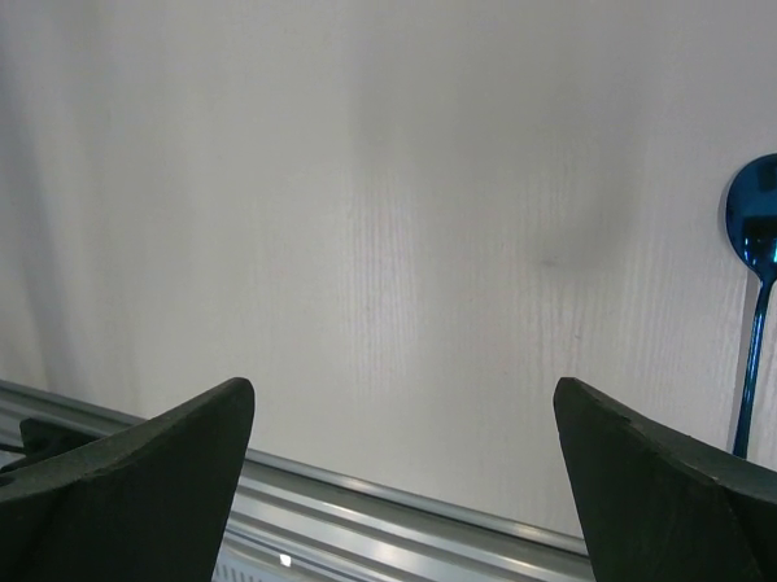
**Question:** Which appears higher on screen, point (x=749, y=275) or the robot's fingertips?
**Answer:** point (x=749, y=275)

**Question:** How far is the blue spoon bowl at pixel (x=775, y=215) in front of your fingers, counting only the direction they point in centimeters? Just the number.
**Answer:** 9.8

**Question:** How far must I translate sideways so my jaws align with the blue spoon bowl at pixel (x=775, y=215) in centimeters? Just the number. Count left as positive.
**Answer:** -16.5

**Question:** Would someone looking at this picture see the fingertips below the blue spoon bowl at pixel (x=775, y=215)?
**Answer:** yes

